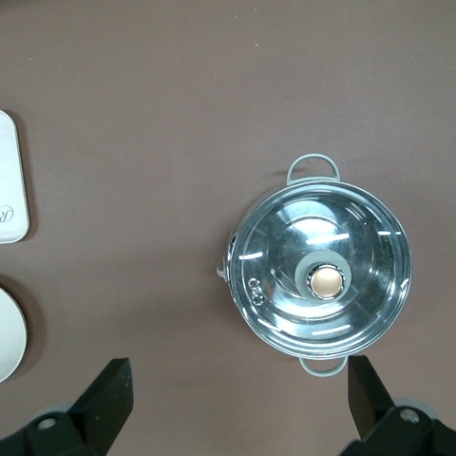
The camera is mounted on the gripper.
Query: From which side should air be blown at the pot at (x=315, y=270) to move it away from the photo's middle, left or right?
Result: left
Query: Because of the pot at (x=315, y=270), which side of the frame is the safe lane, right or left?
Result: left
